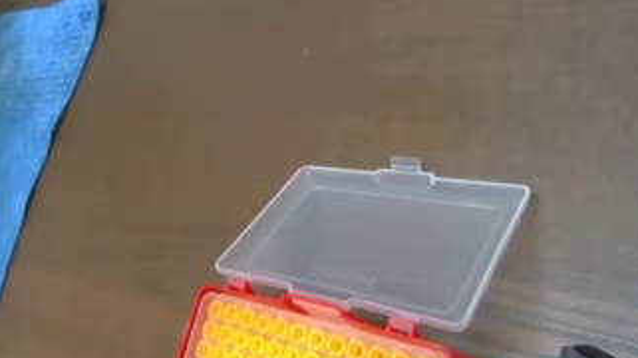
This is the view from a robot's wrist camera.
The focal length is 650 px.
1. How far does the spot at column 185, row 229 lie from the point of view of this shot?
I'd say 0.402 metres.
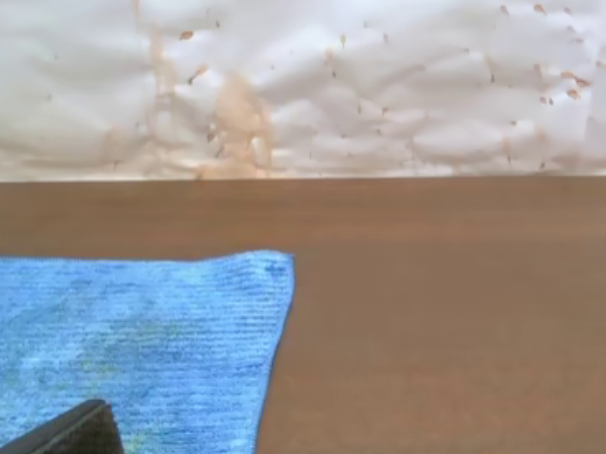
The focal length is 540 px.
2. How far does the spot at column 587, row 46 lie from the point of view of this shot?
I'd say 0.538 metres.
